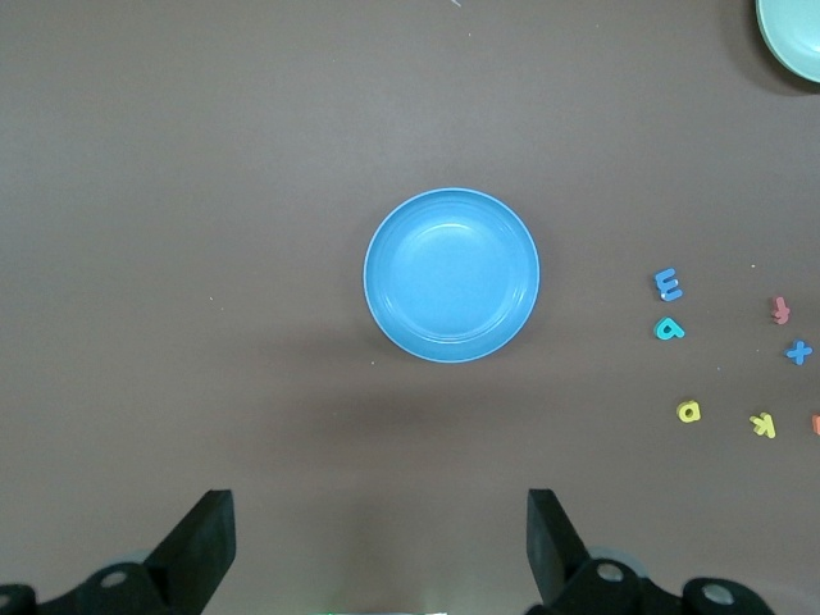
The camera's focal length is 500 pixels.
- How far must the end effector travel sideways and vertically to aim directly at the blue plate at column 451, row 262? I need it in mm. Answer in a sentence.
- Aiming the tool tip at the blue plate at column 451, row 262 without moving forward requires 53 mm to the right and 85 mm up.
- how far do the fingers have to go forward to get to the blue plate at column 451, row 262
I need it in mm. Answer in a sentence.
- In the gripper's forward direction, the gap from the tips to the blue plate at column 451, row 262 measures 419 mm.
